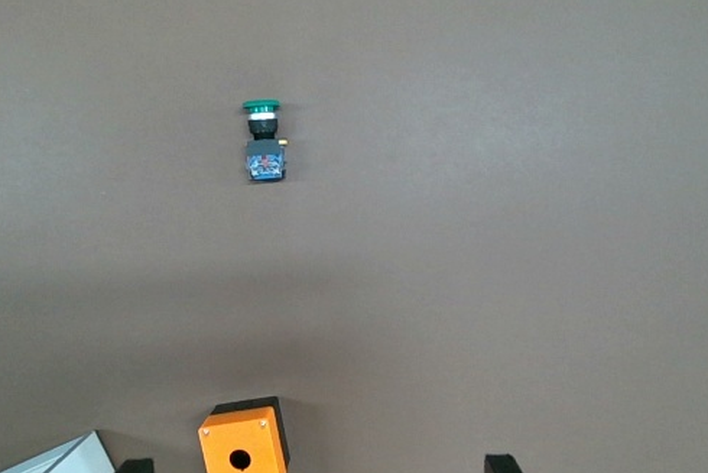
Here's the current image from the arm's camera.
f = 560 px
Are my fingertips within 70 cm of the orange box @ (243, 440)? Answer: yes
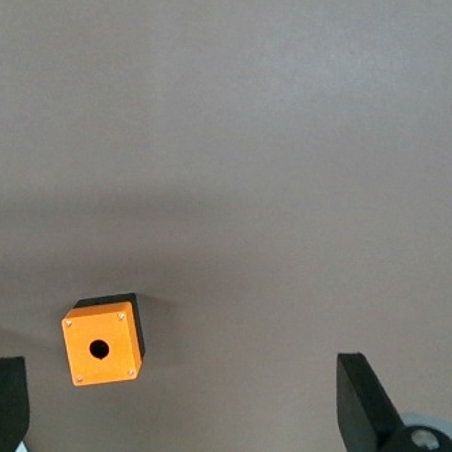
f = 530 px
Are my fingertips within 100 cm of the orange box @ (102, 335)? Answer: yes
